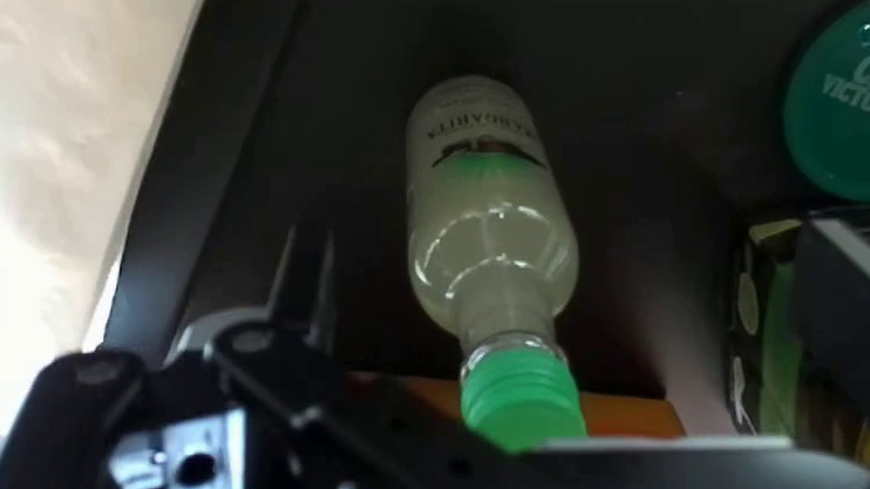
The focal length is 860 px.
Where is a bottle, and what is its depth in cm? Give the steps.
Pixel: (491, 243)
Edges: (411, 269), (577, 258)
Apparent span = √((577 - 411)² + (269 - 258)²) = 166 px
Physical span ≈ 4.5 cm
Depth = focal length × physical span / apparent span = 860 × 4.5 / 166 = 23.3 cm
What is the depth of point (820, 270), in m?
0.15
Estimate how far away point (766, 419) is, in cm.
33.1
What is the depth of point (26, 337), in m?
0.26
